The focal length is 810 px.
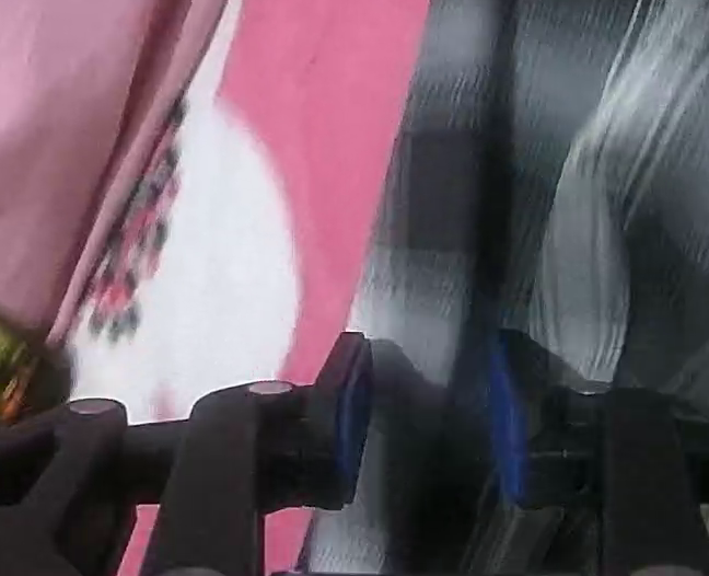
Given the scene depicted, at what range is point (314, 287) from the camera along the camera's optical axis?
208mm

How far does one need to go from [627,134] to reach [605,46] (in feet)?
0.059

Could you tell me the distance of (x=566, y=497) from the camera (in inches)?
3.44

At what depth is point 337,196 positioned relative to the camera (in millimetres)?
202

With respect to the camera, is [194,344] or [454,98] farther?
[194,344]

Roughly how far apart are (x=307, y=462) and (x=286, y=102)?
0.149m

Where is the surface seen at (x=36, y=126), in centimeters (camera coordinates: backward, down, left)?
(-25.2, -5.0, 10.7)

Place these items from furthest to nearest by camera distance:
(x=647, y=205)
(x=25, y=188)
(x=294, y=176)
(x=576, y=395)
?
(x=25, y=188) > (x=294, y=176) > (x=647, y=205) > (x=576, y=395)

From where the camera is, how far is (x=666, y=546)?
0.219 feet

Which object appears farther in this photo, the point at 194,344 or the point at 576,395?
the point at 194,344

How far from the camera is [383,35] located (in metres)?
0.191

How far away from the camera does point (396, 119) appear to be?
187 millimetres

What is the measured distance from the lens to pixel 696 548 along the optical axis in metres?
0.066

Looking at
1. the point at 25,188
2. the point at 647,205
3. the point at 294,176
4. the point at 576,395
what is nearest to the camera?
the point at 576,395

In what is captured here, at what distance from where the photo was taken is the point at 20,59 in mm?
241

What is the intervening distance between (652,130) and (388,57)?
0.252 feet

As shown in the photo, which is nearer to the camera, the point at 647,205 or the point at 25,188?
the point at 647,205

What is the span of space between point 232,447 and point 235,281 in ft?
0.506

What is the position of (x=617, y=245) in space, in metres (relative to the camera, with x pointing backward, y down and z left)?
(-0.140, -0.007, -0.047)

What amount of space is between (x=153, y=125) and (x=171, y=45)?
3.0 centimetres

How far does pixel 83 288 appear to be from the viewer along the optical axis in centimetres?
31.3

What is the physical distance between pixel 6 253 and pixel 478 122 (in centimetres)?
21.1

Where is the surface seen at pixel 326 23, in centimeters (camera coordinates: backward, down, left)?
(-20.8, -7.0, 0.8)
